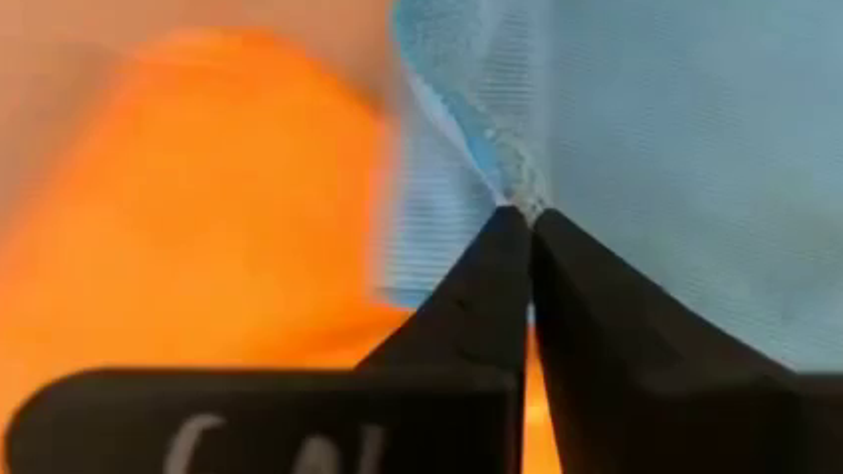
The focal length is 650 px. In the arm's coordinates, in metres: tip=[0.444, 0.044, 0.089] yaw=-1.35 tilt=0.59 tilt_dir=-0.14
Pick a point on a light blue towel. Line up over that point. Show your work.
Light blue towel: pixel (744, 18)
Going straight down, the gripper lands at: (429, 262)
Error right in the image: about 0.114 m
Error up in the image: about 0.087 m
Image right, in the arm's axes = (cos(yaw), sin(yaw)) = (cos(-1.35), sin(-1.35)) = (0.219, -0.976)
Image up, in the arm's axes = (-sin(yaw), cos(yaw)) = (0.976, 0.219)
Move = error right * image right + error up * image up = 0.114 * (0.219, -0.976) + 0.087 * (0.976, 0.219) = (0.110, -0.092) m
Target = tip + move = (0.444, 0.044) + (0.110, -0.092) = (0.554, -0.048) m
Distance to move = sqrt(0.110^2 + (-0.092)^2) = 0.143 m
Lined up to begin with (within 0.02 m)? 0.143 >= 0.02, so no
